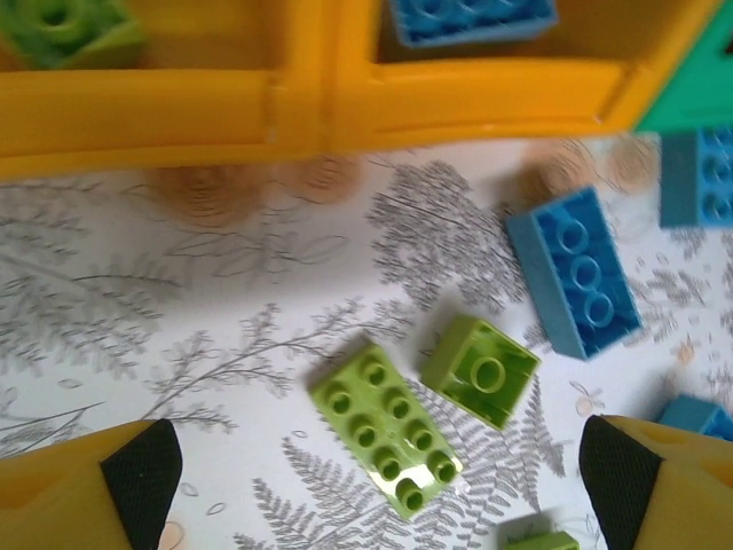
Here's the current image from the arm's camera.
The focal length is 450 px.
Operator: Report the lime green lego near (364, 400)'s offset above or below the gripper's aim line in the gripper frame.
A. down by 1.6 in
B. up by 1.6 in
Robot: A
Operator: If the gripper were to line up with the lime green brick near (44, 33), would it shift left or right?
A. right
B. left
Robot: B
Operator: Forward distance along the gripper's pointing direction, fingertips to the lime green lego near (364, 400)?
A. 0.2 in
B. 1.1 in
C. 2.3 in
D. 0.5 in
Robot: C
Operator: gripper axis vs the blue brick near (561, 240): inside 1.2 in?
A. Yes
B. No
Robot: B
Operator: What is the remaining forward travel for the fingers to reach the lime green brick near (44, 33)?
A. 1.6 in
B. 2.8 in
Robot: B
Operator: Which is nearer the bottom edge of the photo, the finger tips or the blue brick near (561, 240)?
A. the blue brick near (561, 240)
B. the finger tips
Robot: B
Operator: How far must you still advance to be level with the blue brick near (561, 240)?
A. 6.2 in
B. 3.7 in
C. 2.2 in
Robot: B
